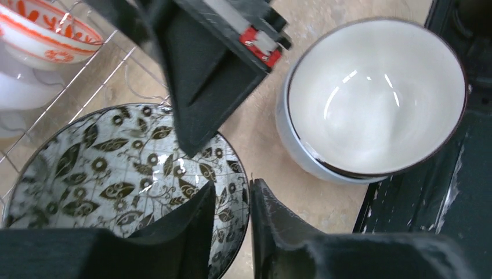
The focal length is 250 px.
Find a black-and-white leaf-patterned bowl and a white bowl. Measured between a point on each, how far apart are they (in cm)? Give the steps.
Black-and-white leaf-patterned bowl: at (109, 174), depth ≈ 16.0 cm
White bowl: at (375, 91), depth ≈ 21.0 cm
Gap in the image plane ≈ 20.7 cm
Depth gap = 21.0 - 16.0 = 5.0 cm
Distance = √(gap in the image plane² + depth gap²) = √(20.7² + 5.0²) = 21.3 cm
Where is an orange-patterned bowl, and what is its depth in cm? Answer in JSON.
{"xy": [48, 43], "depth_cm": 25.4}
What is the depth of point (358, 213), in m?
0.262
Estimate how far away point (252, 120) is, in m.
0.303
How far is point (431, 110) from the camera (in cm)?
17.1
